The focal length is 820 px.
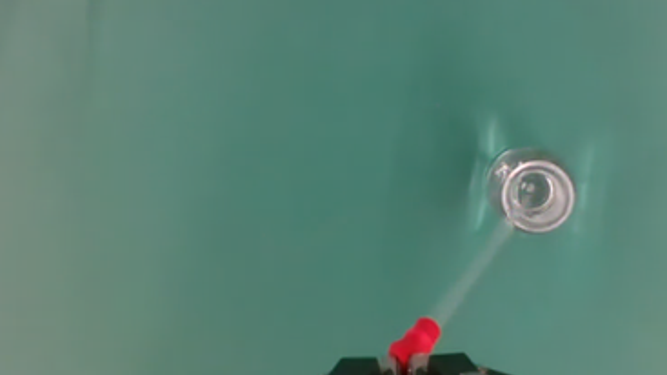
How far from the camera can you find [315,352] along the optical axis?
51.1cm

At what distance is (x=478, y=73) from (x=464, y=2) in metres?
0.043

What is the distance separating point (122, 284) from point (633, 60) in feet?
1.110

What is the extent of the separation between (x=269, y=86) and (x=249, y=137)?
33 millimetres

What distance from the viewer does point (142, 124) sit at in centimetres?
51.5

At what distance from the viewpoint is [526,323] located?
0.490 metres

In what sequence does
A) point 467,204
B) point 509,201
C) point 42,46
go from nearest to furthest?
1. point 509,201
2. point 467,204
3. point 42,46

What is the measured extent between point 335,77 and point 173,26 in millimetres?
103

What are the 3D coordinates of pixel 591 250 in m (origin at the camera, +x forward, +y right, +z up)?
(0.480, 0.154, -0.038)

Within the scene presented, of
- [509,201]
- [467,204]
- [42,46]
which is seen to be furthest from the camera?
[42,46]

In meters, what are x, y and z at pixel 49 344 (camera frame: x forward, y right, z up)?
(0.536, -0.175, -0.097)

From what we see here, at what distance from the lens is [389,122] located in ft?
1.614

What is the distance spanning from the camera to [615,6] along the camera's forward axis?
18.34 inches

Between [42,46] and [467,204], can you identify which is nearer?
[467,204]

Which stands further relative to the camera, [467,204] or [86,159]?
[86,159]

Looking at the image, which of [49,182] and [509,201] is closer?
[509,201]

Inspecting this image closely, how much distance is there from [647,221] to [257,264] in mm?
237

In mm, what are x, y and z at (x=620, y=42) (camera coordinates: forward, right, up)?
(467, 168, 85)

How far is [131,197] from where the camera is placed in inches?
20.47

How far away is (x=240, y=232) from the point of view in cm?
51.1

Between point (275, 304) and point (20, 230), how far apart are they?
0.540ft

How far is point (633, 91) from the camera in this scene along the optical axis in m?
0.468

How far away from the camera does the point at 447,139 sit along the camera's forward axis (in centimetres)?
48.8
